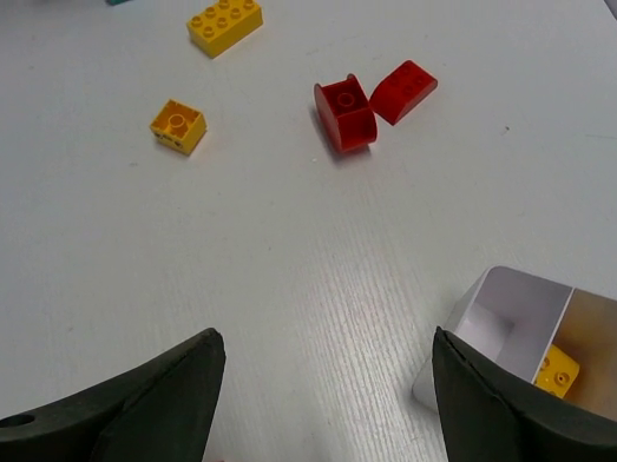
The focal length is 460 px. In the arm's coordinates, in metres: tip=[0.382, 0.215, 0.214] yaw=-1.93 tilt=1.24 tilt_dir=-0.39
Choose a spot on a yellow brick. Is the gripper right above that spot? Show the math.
Yellow brick: pixel (179, 126)
Where the gripper would land: (315, 407)
Error right in the image ~ -0.119 m
Error up in the image ~ 0.219 m
Image right, in the arm's axes = (cos(yaw), sin(yaw)) = (cos(-1.93), sin(-1.93)) = (-0.352, -0.936)
Image up, in the arm's axes = (-sin(yaw), cos(yaw)) = (0.936, -0.352)
Move = error right * image right + error up * image up = -0.119 * (-0.352, -0.936) + 0.219 * (0.936, -0.352) = (0.247, 0.034) m
Target = tip + move = (0.382, 0.215) + (0.247, 0.034) = (0.629, 0.249) m
Distance to move = sqrt(0.247**2 + 0.034**2) = 0.249 m
Lined up (within 0.02 m)? 0.249 >= 0.02, so no
